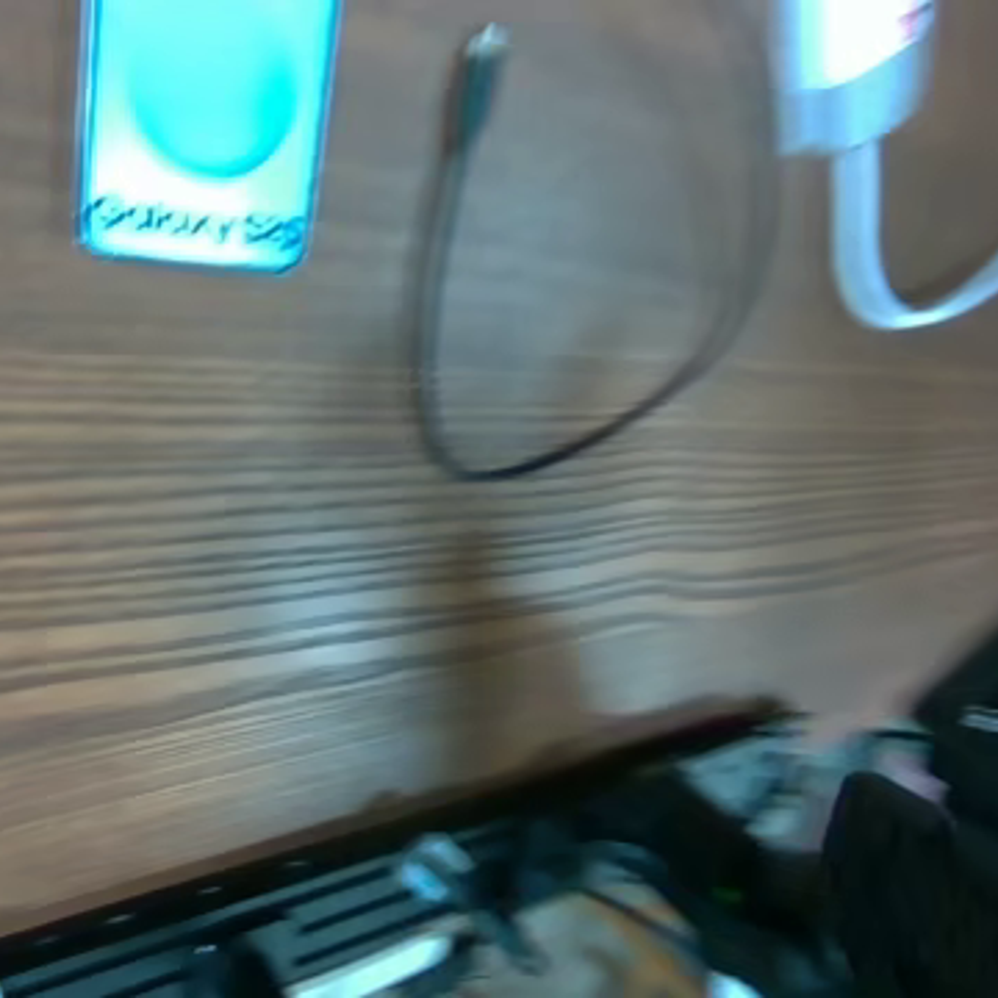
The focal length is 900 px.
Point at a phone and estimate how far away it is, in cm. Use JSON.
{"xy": [209, 70], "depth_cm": 25.6}
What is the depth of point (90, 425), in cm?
28.4
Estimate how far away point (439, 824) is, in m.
0.44
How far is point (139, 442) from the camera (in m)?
0.29
